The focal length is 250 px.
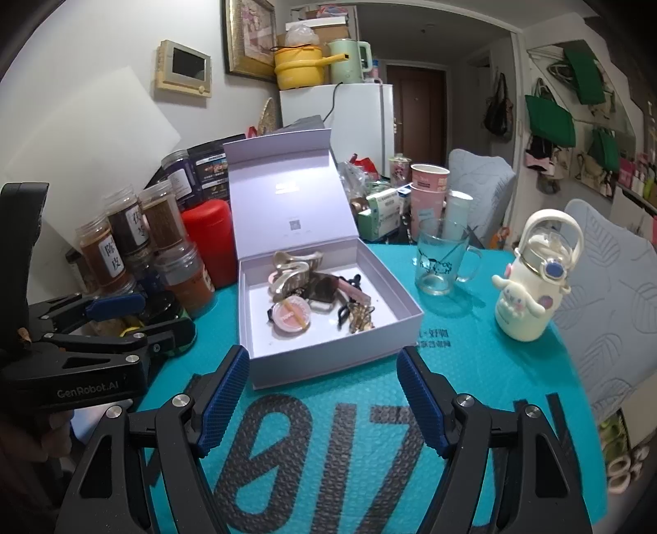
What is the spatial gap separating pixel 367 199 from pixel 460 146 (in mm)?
3261

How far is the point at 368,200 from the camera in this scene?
50.8 cm

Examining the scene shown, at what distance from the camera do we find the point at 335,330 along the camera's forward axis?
352 mm

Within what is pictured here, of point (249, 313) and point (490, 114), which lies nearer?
point (249, 313)

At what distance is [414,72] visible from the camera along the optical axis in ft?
8.570

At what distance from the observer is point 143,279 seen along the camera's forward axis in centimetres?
34.9

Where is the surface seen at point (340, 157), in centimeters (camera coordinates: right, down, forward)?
(7.9, -56.4, 106.0)

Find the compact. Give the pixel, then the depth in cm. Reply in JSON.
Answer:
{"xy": [292, 314], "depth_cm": 35.2}

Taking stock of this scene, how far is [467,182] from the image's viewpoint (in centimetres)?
74.7

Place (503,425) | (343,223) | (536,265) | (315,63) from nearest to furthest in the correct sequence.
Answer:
(503,425) → (536,265) → (343,223) → (315,63)

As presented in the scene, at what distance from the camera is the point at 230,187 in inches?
17.81

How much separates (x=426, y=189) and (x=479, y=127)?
2637mm

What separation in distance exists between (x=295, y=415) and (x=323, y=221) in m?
0.332

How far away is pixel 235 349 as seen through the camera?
0.110m

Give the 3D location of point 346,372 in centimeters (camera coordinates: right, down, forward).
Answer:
(2.9, 11.3, 29.5)

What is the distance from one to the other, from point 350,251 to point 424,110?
12.620ft

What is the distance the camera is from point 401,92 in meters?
2.879

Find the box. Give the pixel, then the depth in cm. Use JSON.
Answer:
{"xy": [329, 362], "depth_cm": 28.4}

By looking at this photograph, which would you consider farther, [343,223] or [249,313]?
[343,223]
